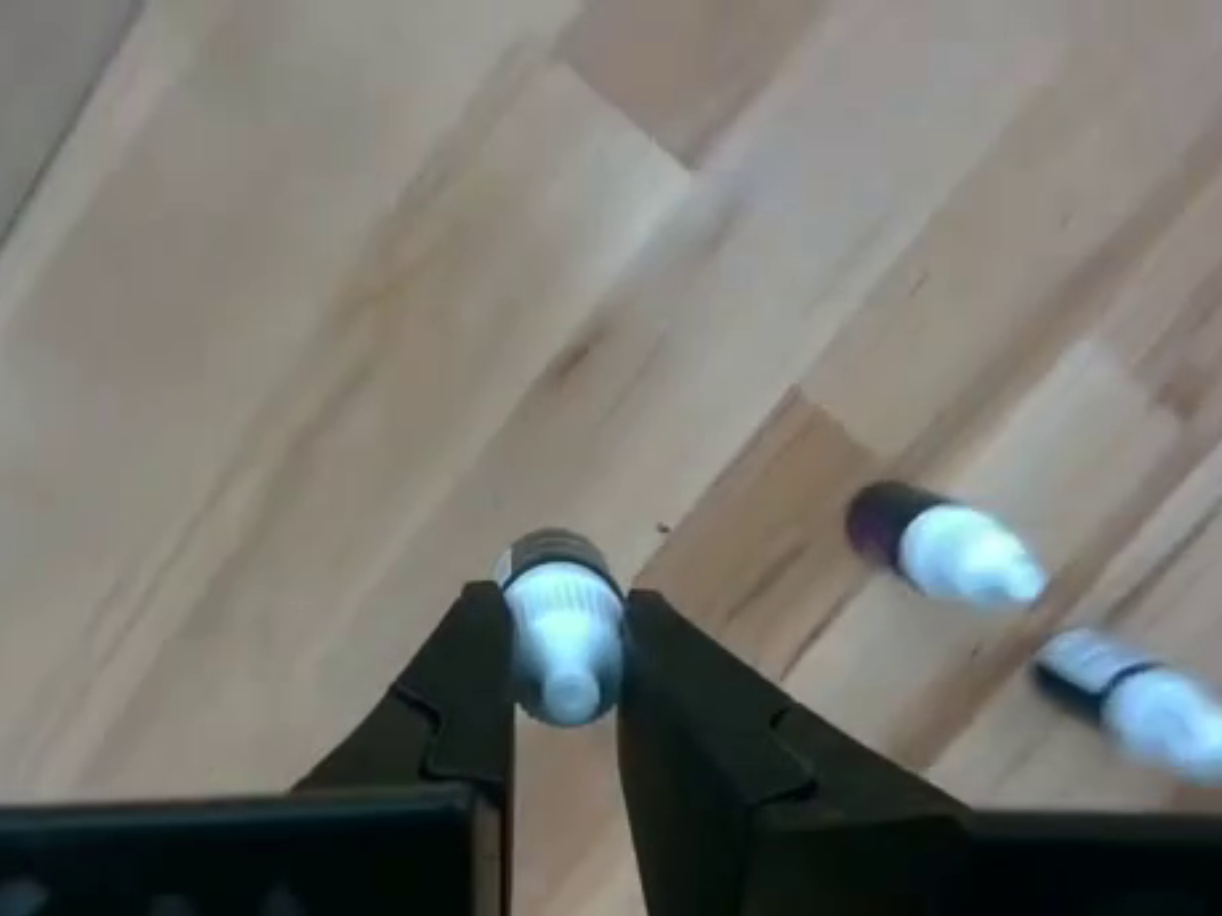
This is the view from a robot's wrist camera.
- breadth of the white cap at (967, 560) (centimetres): 1.6
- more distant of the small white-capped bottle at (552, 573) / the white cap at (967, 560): white cap
